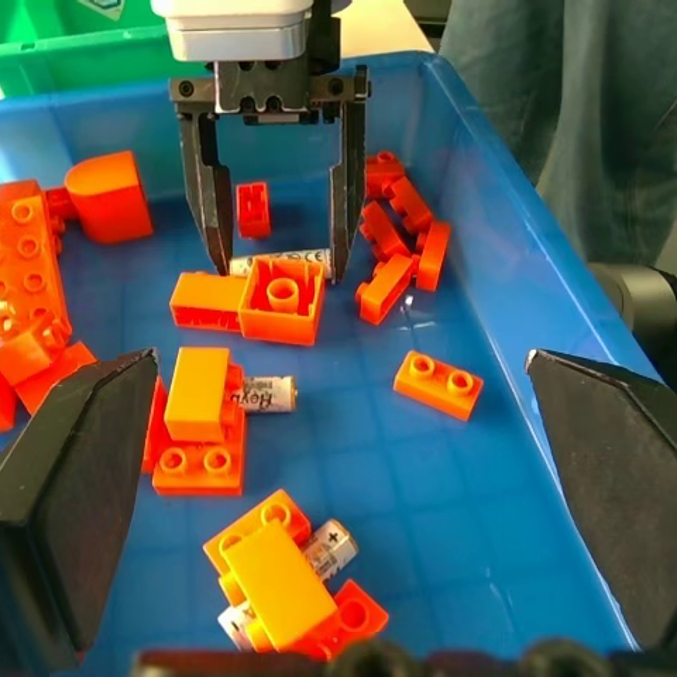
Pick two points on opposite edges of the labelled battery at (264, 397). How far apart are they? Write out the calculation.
Physical span: about 1.3 cm
Endpoints: (264, 377), (264, 412)
Apparent span = 412 - 377 = 35 px
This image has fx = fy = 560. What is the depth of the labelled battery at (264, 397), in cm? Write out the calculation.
Distance from the camera = focal length * physical span / apparent span = 560 * 1.3 / 35 = 20.8 cm
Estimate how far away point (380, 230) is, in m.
0.258
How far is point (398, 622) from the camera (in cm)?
17.2
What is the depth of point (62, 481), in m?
0.064
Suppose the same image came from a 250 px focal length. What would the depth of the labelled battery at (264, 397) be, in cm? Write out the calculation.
Distance from the camera = focal length * physical span / apparent span = 250 * 1.3 / 35 = 9.3 cm
